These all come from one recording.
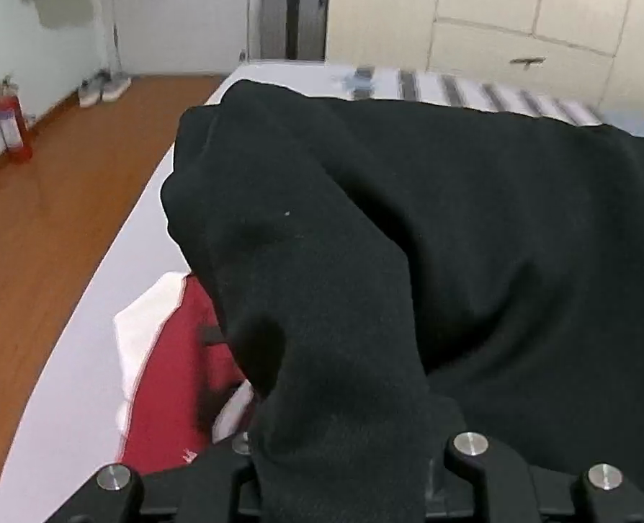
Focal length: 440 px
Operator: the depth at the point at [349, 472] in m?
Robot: 0.07 m.
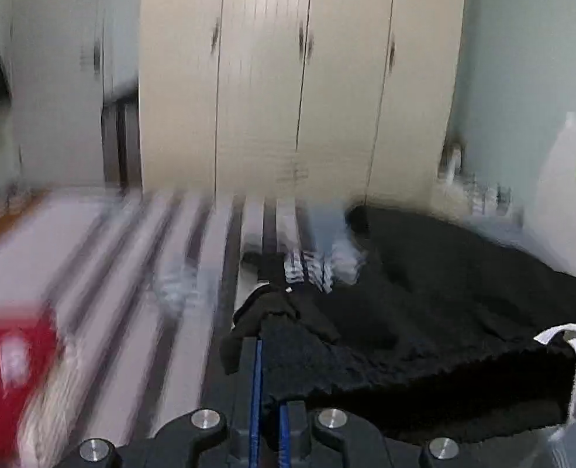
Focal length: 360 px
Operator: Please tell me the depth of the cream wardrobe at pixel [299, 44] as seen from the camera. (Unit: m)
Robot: 1.55 m.
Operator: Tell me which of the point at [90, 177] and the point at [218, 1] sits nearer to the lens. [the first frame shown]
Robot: The point at [90, 177].
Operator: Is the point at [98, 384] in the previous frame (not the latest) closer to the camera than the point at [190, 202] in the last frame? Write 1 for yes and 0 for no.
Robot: 1
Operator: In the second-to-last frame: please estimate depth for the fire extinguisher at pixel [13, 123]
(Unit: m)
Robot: 1.47 m.
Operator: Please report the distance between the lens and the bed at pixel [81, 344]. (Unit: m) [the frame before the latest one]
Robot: 0.43 m.
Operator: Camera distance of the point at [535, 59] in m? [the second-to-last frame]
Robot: 1.50 m.
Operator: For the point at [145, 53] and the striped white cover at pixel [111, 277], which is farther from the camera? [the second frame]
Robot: The point at [145, 53].
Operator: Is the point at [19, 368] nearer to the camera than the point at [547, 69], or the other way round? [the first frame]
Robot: The point at [19, 368].
